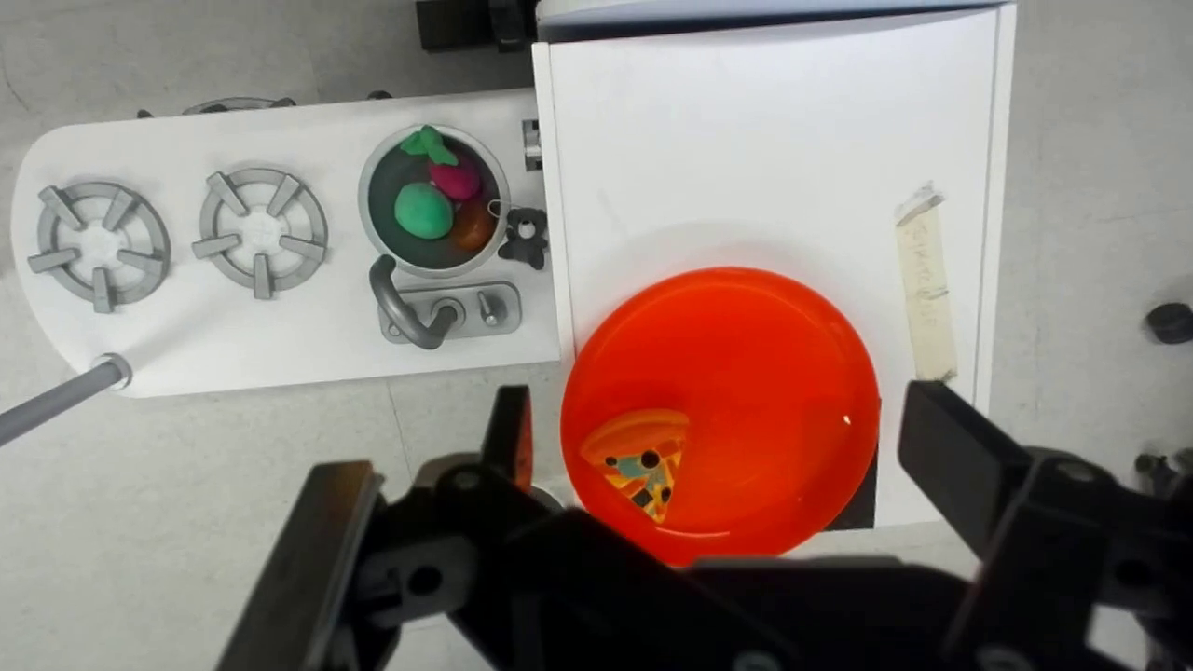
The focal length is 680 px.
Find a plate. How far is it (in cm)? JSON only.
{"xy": [746, 373], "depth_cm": 40.1}
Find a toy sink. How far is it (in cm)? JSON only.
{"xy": [421, 252], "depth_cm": 76.7}
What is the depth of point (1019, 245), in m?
1.27
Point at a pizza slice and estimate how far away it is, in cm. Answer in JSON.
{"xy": [643, 461], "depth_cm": 40.1}
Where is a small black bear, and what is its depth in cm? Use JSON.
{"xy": [524, 241], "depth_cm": 73.4}
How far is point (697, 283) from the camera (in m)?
0.38
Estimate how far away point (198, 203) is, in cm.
72.8
